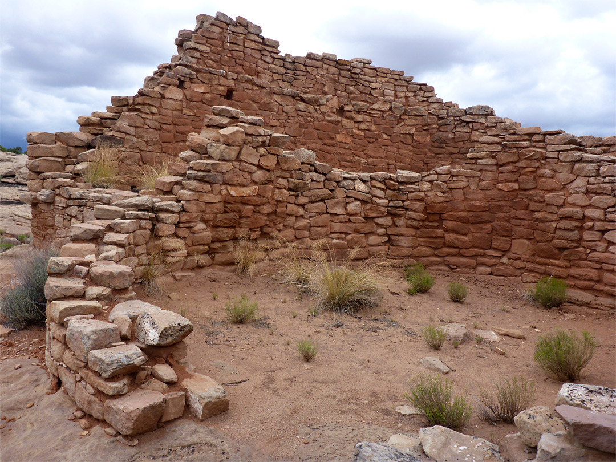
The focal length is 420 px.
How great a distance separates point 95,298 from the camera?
358cm

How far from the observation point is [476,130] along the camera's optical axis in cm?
1014

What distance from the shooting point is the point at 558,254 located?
261 inches

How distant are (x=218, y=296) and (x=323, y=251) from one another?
7.22 feet

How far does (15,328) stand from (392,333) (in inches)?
157

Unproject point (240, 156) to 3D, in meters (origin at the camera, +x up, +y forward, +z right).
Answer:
(1.10, 6.18, -0.99)

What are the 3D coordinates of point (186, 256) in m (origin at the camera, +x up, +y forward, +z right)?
(-0.35, 5.78, -1.68)

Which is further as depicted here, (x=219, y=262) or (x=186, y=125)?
(x=186, y=125)

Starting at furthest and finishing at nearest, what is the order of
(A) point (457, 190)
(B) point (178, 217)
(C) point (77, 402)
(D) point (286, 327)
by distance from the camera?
(A) point (457, 190), (B) point (178, 217), (D) point (286, 327), (C) point (77, 402)

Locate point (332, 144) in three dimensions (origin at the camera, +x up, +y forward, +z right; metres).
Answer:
(2.06, 9.94, 0.59)

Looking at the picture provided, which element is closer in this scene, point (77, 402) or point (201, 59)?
point (77, 402)

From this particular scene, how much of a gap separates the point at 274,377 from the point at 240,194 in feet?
10.7

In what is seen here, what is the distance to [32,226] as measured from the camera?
7.71m

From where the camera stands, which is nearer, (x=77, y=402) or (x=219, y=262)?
(x=77, y=402)

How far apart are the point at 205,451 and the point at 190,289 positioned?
10.4 feet

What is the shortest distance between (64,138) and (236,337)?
5.47m

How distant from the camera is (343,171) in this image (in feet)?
24.3

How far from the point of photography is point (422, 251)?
754cm

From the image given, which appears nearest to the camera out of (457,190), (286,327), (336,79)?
(286,327)

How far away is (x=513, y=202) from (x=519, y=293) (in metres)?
1.52

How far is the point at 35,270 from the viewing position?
4.61 metres

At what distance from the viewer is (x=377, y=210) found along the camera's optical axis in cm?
737

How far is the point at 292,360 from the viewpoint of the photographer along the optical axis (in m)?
3.96
